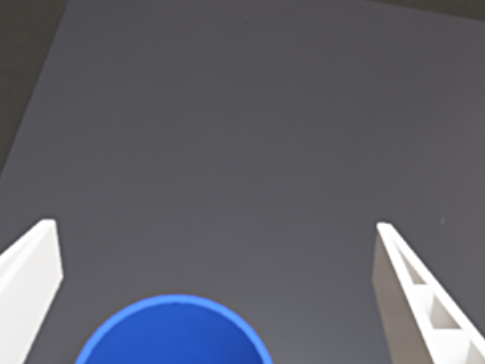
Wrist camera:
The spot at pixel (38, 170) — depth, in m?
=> Looks like 0.393 metres.
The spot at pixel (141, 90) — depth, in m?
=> Looks like 0.449 metres.
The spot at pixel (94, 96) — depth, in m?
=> Looks like 0.437 metres.
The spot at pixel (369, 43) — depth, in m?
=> Looks like 0.528 metres.
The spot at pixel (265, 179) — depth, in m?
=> Looks like 0.420 metres.
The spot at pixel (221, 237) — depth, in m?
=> Looks like 0.387 metres.
